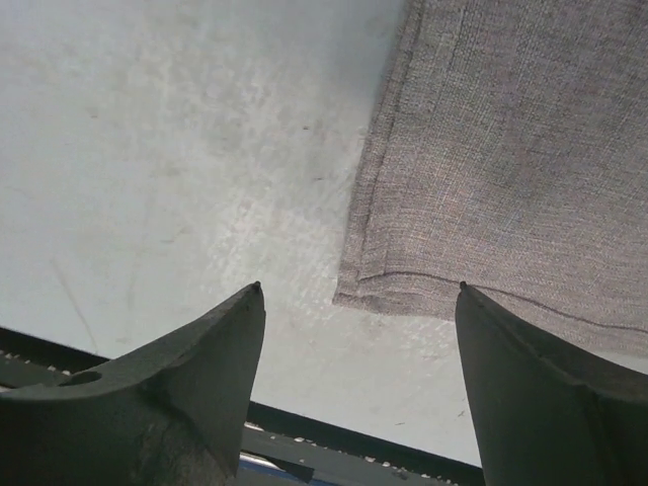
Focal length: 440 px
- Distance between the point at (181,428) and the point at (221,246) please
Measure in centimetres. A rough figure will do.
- 11 cm
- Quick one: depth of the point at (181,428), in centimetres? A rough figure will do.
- 8 cm
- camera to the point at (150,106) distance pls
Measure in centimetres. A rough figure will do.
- 15 cm
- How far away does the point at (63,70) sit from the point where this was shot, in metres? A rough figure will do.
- 0.14 m
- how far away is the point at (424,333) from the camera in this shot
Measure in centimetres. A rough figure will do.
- 21 cm
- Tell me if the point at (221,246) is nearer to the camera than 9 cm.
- no
